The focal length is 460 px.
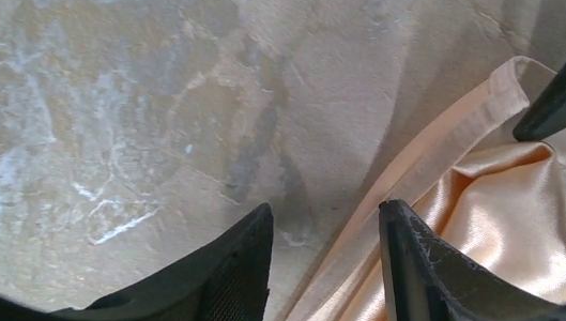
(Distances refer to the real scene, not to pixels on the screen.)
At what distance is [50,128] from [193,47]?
0.046 metres

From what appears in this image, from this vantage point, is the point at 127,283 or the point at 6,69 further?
the point at 127,283

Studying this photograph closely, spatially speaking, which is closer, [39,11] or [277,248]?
[39,11]

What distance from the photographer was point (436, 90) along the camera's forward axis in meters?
0.149

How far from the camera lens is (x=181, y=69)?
0.459 ft

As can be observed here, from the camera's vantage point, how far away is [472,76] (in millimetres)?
148

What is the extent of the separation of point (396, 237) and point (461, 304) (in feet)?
0.179

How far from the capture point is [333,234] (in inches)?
6.31

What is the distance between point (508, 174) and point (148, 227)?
0.385ft

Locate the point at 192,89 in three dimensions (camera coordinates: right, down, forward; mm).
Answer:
(-26, -21, 142)

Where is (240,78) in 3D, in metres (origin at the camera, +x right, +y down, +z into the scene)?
(-0.012, -0.025, 0.142)

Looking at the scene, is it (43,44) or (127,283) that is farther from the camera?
(127,283)

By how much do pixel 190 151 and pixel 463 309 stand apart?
0.101 metres

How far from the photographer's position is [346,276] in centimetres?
16.3

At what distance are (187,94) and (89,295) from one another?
0.234 ft

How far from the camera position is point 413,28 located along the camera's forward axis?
142 millimetres

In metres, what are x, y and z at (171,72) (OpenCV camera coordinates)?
(-0.032, -0.026, 0.140)

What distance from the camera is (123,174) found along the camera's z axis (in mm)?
148

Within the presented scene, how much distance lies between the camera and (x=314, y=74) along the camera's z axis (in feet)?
0.472

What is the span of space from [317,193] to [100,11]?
8.4 cm

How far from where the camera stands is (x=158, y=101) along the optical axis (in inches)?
5.60
